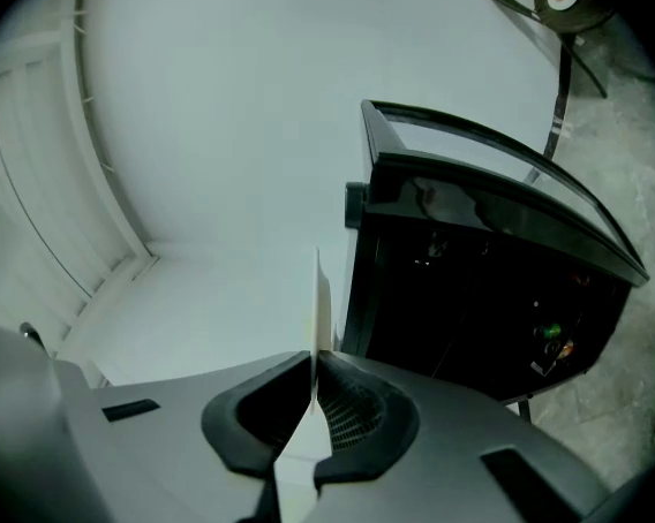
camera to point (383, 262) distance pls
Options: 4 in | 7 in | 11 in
7 in
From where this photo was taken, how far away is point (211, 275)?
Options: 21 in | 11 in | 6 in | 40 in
40 in
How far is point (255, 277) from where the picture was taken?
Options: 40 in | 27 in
40 in
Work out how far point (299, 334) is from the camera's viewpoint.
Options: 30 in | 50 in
30 in
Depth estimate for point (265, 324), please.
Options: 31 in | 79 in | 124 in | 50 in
31 in
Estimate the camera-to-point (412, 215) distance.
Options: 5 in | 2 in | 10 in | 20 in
5 in
